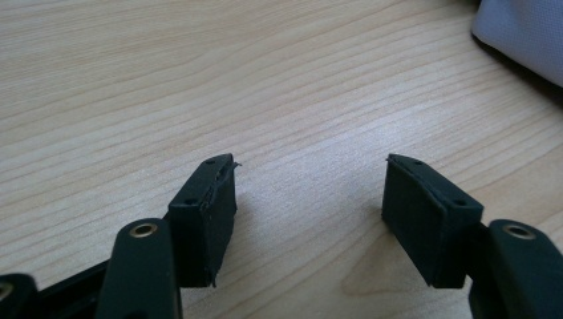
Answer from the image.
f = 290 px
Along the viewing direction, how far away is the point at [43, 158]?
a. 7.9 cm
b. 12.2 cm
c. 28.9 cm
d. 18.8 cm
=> b
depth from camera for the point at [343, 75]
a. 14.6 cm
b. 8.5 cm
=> a
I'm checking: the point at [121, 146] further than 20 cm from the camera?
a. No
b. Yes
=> a
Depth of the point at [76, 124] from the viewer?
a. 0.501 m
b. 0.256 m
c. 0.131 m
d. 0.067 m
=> c
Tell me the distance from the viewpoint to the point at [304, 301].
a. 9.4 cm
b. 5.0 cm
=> a
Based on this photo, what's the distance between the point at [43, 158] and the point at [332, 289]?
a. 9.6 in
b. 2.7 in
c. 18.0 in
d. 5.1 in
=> d
